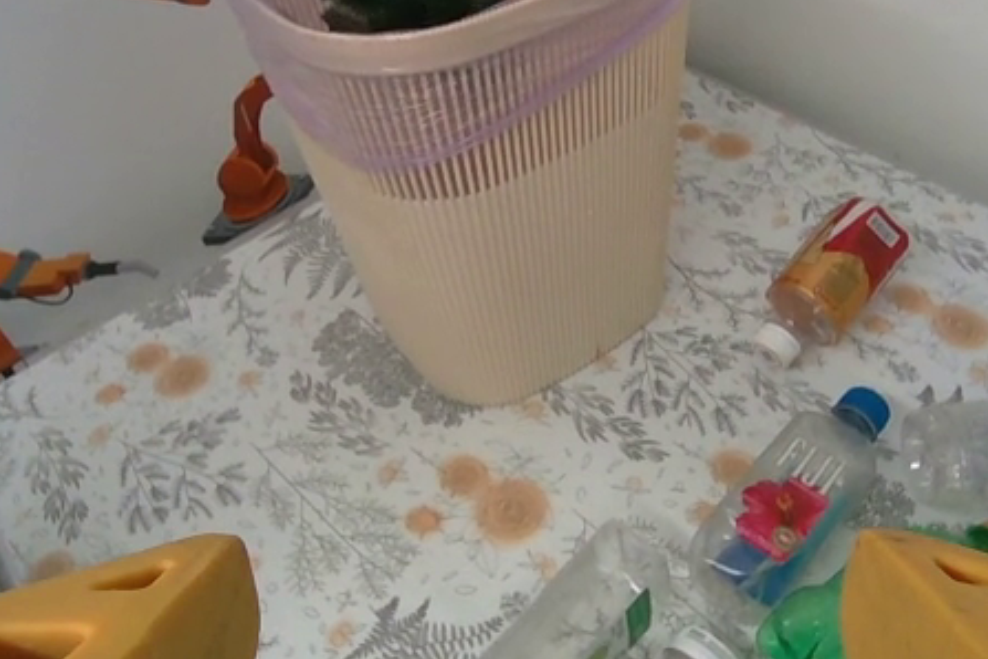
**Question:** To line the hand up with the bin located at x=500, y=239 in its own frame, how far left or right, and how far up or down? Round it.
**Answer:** In gripper coordinates, pointing the fingers straight at the bin located at x=500, y=239 calls for a shift of 1 inch to the left and 5 inches down.

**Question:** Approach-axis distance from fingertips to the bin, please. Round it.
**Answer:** Along where the gripper points, the separation between its tips and the bin is 15 inches.

